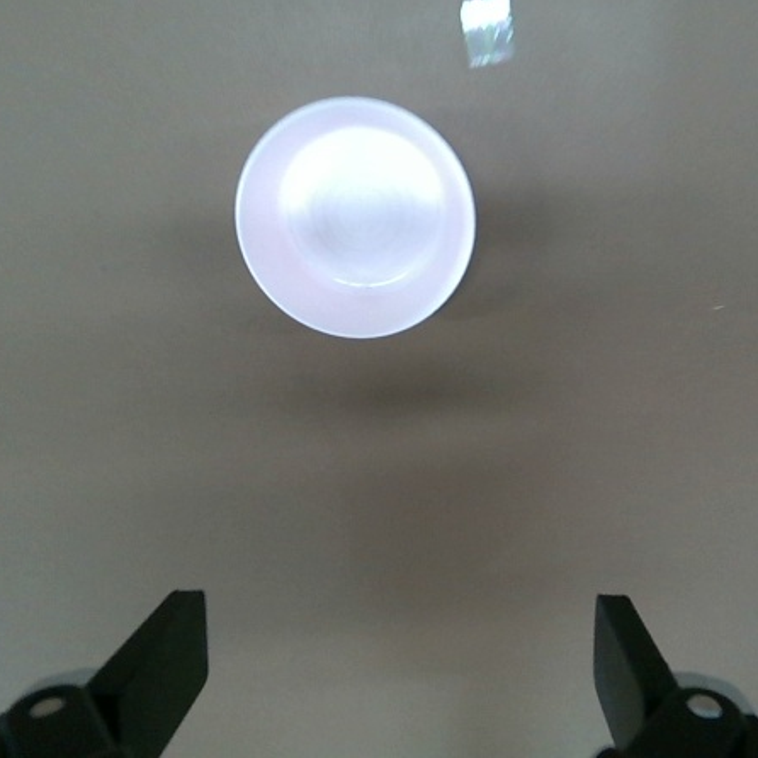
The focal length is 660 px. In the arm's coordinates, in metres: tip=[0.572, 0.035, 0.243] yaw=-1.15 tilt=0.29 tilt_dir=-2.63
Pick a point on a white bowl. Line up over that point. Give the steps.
White bowl: at (356, 201)
Where the gripper would land: (415, 319)
Gap right in the picture ≈ -0.032 m
Gap up in the picture ≈ 0.064 m
Picture right, in the arm's axes = (cos(yaw), sin(yaw)) = (cos(-1.15), sin(-1.15)) = (0.408, -0.913)
Picture up, in the arm's axes = (-sin(yaw), cos(yaw)) = (0.913, 0.408)
Move = gap right * picture right + gap up * picture up = -0.032 * (0.408, -0.913) + 0.064 * (0.913, 0.408) = (0.045, 0.055) m
New position = tip + move = (0.572, 0.035) + (0.045, 0.055) = (0.617, 0.090) m
Distance to move = sqrt(0.045^2 + 0.055^2) = 0.071 m
Lined up to begin with (within 0.02 m)? 0.071 >= 0.02, so no
